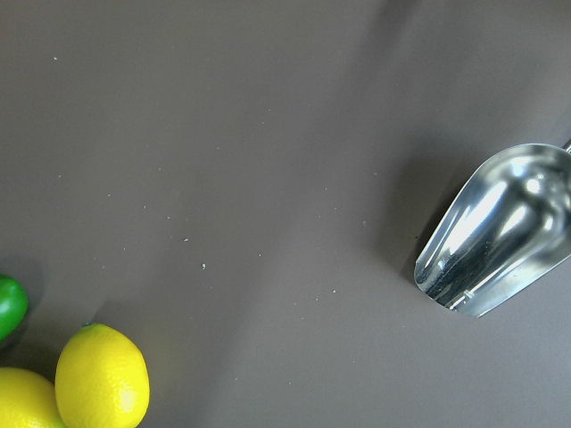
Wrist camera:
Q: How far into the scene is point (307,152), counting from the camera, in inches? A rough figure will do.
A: 14
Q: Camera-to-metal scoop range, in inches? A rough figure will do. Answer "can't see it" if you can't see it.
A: 13
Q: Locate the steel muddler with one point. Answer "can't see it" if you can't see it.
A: can't see it
